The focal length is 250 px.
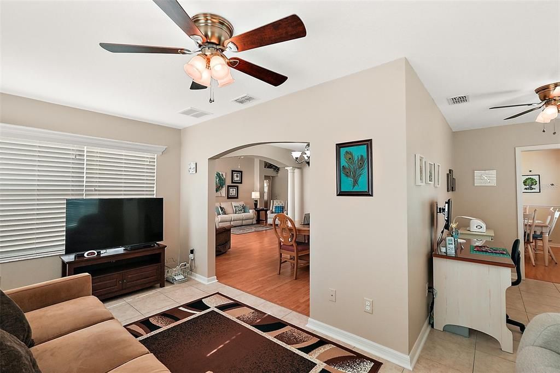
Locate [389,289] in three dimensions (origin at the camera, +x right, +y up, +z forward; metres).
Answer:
(0.97, -0.91, 2.24)

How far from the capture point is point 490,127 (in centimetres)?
454

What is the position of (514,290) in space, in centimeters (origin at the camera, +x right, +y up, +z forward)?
(355, -156, 381)

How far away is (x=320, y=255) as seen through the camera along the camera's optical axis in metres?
2.71

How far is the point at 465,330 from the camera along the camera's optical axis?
262 centimetres

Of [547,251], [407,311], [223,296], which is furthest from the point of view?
[547,251]

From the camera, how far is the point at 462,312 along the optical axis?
8.53ft

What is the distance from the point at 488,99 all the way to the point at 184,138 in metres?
4.58

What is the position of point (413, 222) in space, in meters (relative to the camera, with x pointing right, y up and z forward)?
(1.22, -0.33, 2.32)

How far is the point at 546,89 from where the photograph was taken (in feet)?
8.71

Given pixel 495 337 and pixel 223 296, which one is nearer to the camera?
pixel 495 337

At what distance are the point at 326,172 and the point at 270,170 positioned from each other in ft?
32.5

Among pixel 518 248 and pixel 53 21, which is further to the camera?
pixel 518 248

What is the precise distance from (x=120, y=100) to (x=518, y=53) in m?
4.18

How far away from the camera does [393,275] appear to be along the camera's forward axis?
2219 millimetres

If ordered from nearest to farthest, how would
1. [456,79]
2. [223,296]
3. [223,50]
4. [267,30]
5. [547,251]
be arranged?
[267,30] → [223,50] → [456,79] → [223,296] → [547,251]

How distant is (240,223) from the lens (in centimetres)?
1021

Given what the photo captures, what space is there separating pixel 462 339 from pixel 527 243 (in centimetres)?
393

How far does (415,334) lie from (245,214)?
8452 millimetres

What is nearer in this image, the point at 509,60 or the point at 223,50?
the point at 223,50

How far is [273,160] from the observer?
7219 millimetres

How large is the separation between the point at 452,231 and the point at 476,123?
2386mm

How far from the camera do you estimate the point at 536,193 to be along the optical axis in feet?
21.1
